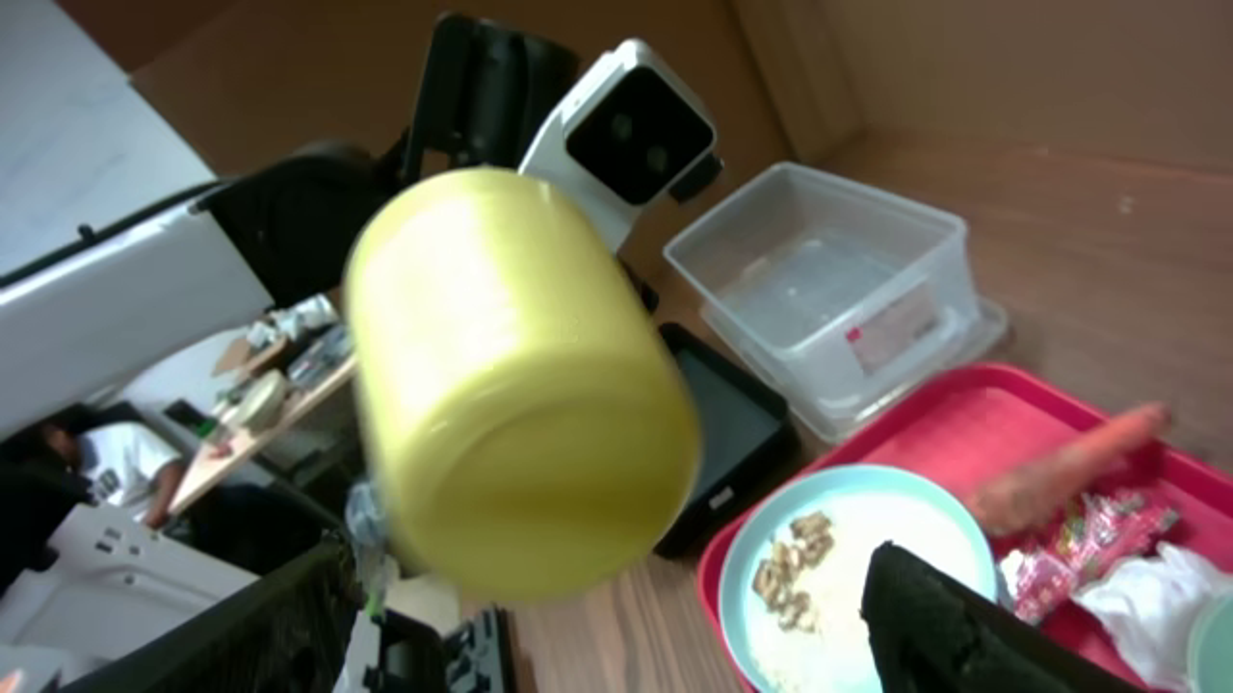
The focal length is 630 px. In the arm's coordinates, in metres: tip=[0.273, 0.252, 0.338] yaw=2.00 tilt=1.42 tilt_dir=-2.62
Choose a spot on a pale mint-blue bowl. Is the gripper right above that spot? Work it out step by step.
Pale mint-blue bowl: pixel (844, 480)
Going straight down, the gripper lands: below the picture
Gap right in the picture ~ 0.007 m
Gap up in the picture ~ 0.283 m
Picture right, in the arm's axes = (cos(yaw), sin(yaw)) = (cos(2.00), sin(2.00)) = (-0.416, 0.909)
Picture up, in the arm's axes = (-sin(yaw), cos(yaw)) = (-0.909, -0.416)
Move = gap right * picture right + gap up * picture up = 0.007 * (-0.416, 0.909) + 0.283 * (-0.909, -0.416) = (-0.260, -0.111) m
Target = tip + move = (0.273, 0.252) + (-0.260, -0.111) = (0.013, 0.141) m
Distance to move = sqrt((-0.260)**2 + (-0.111)**2) = 0.283 m
Lined up (within 0.02 m)? 0.283 >= 0.02, so no
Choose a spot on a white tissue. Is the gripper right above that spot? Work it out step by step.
White tissue: pixel (1153, 593)
Going straight down, the gripper lands: below the picture
Gap right in the picture ~ 0.126 m
Gap up in the picture ~ 0.122 m
Picture right, in the arm's axes = (cos(yaw), sin(yaw)) = (cos(2.00), sin(2.00)) = (-0.416, 0.909)
Picture up, in the arm's axes = (-sin(yaw), cos(yaw)) = (-0.909, -0.416)
Move = gap right * picture right + gap up * picture up = 0.126 * (-0.416, 0.909) + 0.122 * (-0.909, -0.416) = (-0.163, 0.064) m
Target = tip + move = (0.273, 0.252) + (-0.163, 0.064) = (0.110, 0.316) m
Distance to move = sqrt((-0.163)**2 + 0.064**2) = 0.175 m
Lined up (within 0.02 m)? 0.175 >= 0.02, so no
